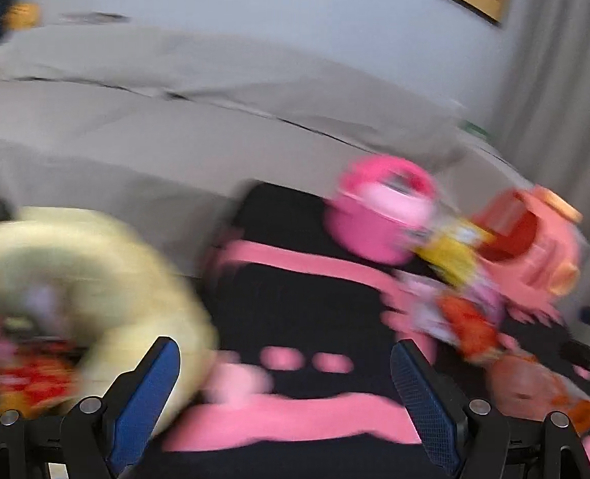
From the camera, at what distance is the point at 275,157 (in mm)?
771

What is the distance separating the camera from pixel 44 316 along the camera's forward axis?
220 mm

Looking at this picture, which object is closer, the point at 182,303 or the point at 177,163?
the point at 182,303

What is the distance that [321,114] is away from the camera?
1053mm

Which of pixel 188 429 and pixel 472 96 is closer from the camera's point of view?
pixel 188 429

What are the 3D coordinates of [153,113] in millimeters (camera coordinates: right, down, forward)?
(-422, -386, 825)

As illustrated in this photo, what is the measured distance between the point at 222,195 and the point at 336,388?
439 millimetres

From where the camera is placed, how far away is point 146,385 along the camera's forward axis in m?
0.08

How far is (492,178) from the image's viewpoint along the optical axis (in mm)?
761

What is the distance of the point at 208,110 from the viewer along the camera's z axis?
0.96m

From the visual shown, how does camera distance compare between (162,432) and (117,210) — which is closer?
(162,432)

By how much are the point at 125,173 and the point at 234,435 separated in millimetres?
564

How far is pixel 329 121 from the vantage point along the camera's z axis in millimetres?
1064

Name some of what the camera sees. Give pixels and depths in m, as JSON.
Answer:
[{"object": "salmon-pink toy pig", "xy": [533, 247], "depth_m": 0.331}, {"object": "pink bucket", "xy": [380, 217], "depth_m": 0.327}, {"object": "yellow bag", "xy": [454, 254], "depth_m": 0.355}]

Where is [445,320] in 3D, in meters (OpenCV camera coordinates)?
(0.154, 0.081, 0.285)

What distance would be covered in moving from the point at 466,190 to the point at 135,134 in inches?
38.22

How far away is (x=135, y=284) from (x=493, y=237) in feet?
1.79

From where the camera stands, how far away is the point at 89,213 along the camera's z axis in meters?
0.25
